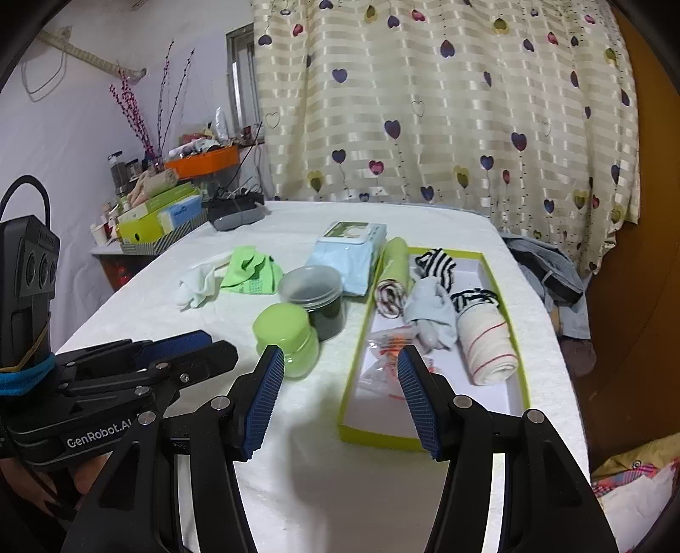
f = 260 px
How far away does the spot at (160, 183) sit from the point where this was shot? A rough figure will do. 0.67 m
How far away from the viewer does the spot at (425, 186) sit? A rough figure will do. 0.72 m
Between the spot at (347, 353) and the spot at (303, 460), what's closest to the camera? the spot at (303, 460)
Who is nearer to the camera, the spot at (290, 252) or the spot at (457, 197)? the spot at (290, 252)
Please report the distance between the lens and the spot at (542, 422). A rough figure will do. 0.06 m
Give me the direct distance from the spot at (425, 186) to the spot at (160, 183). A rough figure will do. 0.85 m
